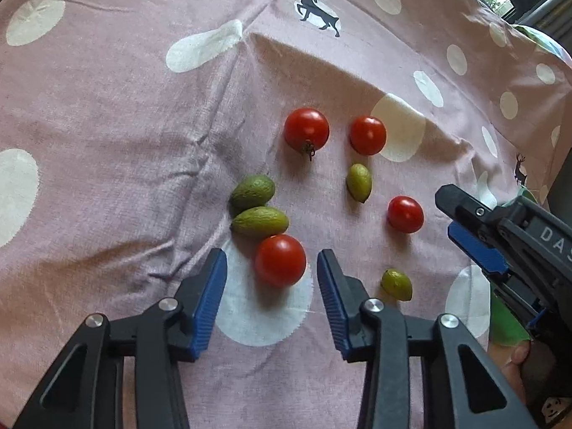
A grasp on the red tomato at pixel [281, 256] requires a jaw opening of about 1.0 in.
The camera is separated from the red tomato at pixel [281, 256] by 4.9 in.
